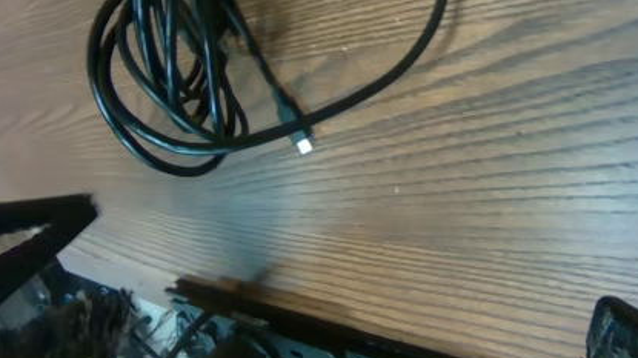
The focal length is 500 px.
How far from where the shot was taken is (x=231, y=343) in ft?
1.389

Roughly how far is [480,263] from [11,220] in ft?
0.734

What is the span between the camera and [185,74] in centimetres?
34.5

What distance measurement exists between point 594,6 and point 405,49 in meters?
0.085

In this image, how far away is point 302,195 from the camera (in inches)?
13.30

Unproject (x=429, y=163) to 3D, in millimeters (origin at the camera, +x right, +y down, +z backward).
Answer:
(57, -8, -254)

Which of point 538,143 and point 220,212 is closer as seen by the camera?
point 538,143

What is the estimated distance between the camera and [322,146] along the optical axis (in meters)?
0.301

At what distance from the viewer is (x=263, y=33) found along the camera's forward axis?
0.282 meters

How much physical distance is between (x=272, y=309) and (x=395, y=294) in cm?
15.1

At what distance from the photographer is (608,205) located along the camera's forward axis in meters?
0.204

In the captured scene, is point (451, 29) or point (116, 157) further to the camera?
point (116, 157)

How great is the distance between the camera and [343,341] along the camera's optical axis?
37.2cm

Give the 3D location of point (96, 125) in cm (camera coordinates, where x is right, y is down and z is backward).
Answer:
(-21.3, -5.3, -49.3)

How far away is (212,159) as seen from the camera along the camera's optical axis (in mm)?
380

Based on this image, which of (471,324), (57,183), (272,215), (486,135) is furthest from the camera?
(57,183)

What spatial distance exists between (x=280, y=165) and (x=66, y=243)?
0.142 m

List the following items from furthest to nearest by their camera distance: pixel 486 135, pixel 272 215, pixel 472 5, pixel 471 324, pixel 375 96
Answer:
pixel 272 215, pixel 471 324, pixel 375 96, pixel 486 135, pixel 472 5

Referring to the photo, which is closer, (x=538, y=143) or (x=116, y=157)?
(x=538, y=143)

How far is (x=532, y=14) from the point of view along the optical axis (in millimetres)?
183

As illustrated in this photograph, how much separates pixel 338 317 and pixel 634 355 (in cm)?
32.0

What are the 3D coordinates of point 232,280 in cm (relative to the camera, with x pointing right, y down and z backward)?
(-7.7, 9.2, -47.2)

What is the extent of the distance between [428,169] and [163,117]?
0.237 meters
